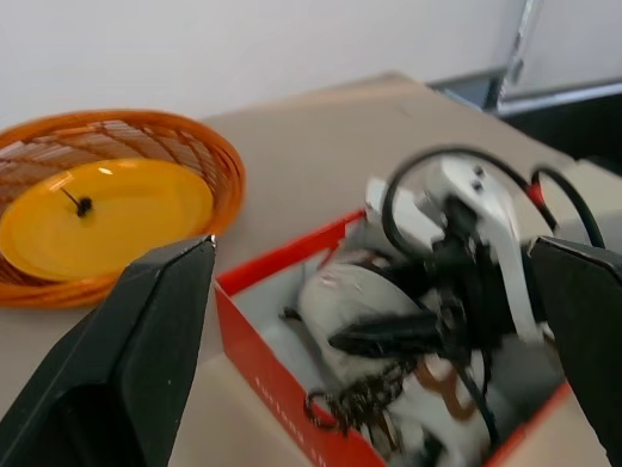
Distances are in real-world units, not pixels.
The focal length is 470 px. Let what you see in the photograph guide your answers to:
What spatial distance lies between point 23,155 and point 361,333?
398 millimetres

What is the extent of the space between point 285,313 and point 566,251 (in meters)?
0.306

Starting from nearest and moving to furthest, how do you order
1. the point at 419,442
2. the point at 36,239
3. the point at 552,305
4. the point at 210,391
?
1. the point at 552,305
2. the point at 419,442
3. the point at 210,391
4. the point at 36,239

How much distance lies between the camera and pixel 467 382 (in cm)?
27.1

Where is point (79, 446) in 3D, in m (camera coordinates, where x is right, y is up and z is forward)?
(-0.030, -0.028, 0.062)

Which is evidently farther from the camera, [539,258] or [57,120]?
[57,120]

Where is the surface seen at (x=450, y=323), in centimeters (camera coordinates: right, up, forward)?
(8.1, -5.2, 26.7)

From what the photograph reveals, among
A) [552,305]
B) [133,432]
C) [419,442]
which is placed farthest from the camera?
[419,442]

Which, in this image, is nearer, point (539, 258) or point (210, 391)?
point (539, 258)

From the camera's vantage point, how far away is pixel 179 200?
1.557 ft

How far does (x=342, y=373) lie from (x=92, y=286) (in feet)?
0.623

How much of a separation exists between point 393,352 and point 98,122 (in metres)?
0.411

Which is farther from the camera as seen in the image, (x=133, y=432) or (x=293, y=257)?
(x=293, y=257)

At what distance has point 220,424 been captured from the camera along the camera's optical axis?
1.064 feet

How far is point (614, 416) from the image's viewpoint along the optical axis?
7.4 cm

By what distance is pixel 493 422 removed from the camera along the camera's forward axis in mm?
268

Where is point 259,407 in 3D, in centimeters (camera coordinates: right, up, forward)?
(-3.7, -12.4, 33.6)

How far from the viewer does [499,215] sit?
0.234m

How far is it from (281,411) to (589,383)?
10.26 inches

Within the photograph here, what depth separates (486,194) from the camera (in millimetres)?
241

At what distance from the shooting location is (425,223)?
12.00 inches

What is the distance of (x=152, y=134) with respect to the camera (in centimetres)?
51.5

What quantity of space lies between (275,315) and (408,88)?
1.760 ft
